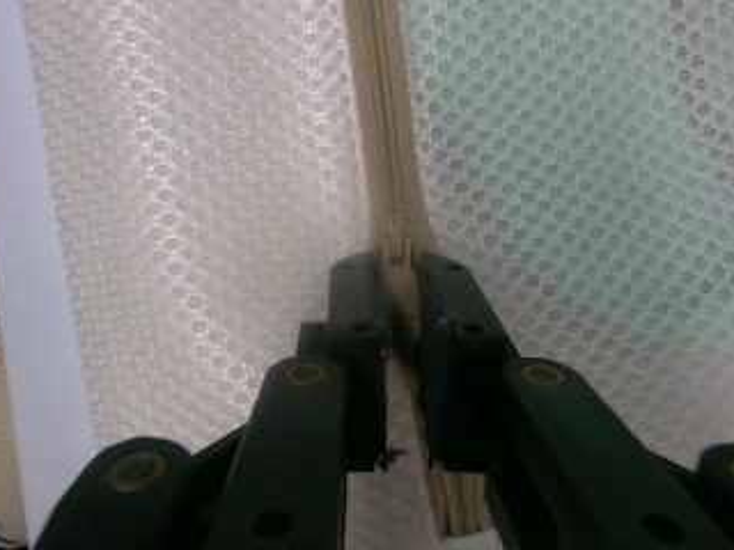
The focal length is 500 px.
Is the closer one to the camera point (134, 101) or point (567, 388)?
point (567, 388)

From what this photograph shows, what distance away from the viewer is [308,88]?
0.402ft

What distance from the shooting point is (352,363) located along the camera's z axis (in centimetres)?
7.5

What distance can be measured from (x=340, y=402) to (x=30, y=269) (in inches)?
3.97

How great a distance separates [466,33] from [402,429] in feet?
0.311

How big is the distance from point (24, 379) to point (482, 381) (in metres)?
0.115

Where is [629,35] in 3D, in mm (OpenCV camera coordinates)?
(64, -58, 123)

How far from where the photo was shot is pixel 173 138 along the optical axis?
12.1 centimetres

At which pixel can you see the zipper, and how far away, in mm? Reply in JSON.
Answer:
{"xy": [388, 138], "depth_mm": 103}

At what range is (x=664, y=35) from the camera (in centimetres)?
12.4

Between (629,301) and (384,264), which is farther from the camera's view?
(629,301)

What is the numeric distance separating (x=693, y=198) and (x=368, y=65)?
8.6 centimetres

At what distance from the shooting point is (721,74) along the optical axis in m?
0.124

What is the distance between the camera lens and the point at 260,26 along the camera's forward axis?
12.2cm

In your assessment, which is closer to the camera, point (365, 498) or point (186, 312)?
point (365, 498)

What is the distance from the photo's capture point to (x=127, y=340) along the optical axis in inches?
4.75

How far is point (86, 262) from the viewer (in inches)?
4.75

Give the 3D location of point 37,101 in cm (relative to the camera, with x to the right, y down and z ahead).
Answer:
(-8.3, -4.4, 12.1)
